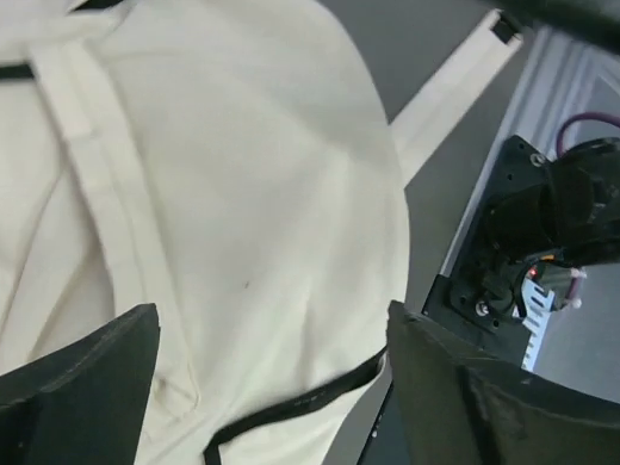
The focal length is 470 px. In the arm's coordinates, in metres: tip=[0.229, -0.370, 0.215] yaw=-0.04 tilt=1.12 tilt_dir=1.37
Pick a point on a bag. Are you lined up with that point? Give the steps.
Bag: pixel (174, 144)
Going straight down, the gripper lands at: (190, 339)
Offset right in the picture ≈ -0.018 m
Offset up in the picture ≈ 0.127 m
Picture right, in the arm's axes = (cos(yaw), sin(yaw)) = (cos(-0.04), sin(-0.04)) = (0.999, -0.040)
Picture up, in the arm's axes = (-sin(yaw), cos(yaw)) = (0.040, 0.999)
Move = offset right * picture right + offset up * picture up = -0.018 * (0.999, -0.040) + 0.127 * (0.040, 0.999) = (-0.013, 0.128) m
Target = tip + move = (0.229, -0.370) + (-0.013, 0.128) = (0.216, -0.242) m
Length of the move = sqrt((-0.013)^2 + 0.128^2) = 0.129 m
Lined up (within 0.02 m)? 0.129 >= 0.02, so no
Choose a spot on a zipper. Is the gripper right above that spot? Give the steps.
Zipper: pixel (365, 373)
Going straight down, the gripper lands at: (190, 339)
Offset right in the picture ≈ 0.125 m
Offset up in the picture ≈ -0.022 m
Picture right, in the arm's axes = (cos(yaw), sin(yaw)) = (cos(-0.04), sin(-0.04)) = (0.999, -0.040)
Picture up, in the arm's axes = (-sin(yaw), cos(yaw)) = (0.040, 0.999)
Move = offset right * picture right + offset up * picture up = 0.125 * (0.999, -0.040) + (-0.022) * (0.040, 0.999) = (0.124, -0.027) m
Target = tip + move = (0.229, -0.370) + (0.124, -0.027) = (0.353, -0.397) m
Length of the move = sqrt(0.124^2 + (-0.027)^2) = 0.127 m
Lined up (within 0.02 m)? 0.127 >= 0.02, so no
